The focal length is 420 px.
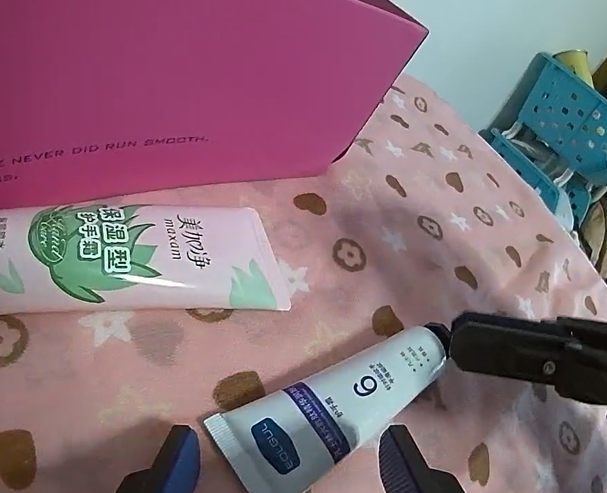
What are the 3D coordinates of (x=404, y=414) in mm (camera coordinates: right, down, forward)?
(41, 65, 153)

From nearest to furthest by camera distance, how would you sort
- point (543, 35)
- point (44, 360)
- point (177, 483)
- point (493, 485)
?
point (177, 483) → point (44, 360) → point (493, 485) → point (543, 35)

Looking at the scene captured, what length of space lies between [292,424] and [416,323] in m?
0.093

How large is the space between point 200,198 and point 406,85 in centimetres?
34.7

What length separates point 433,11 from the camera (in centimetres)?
52.4

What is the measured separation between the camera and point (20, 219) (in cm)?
11.2

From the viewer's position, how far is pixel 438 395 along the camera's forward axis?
166 millimetres

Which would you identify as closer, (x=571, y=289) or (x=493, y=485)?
(x=493, y=485)

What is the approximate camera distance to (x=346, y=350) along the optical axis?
0.539 ft

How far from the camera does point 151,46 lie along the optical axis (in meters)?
0.125

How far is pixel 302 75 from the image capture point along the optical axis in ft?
0.569

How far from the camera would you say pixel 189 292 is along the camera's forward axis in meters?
0.139

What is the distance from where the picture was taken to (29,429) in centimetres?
9.6

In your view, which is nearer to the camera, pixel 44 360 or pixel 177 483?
pixel 177 483

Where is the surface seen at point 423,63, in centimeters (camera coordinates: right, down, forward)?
(18.8, -29.7, 60.5)

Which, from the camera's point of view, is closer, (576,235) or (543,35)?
(543,35)

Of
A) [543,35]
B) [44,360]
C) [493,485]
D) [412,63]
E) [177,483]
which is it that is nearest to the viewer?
[177,483]

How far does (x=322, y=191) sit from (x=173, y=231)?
0.107 m

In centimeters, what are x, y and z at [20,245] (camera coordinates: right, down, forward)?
(-8.5, -0.4, 10.8)

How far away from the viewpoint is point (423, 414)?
15.6 cm

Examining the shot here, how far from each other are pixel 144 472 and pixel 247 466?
36mm

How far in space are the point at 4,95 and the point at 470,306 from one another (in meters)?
0.235

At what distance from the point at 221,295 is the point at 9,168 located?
0.096m
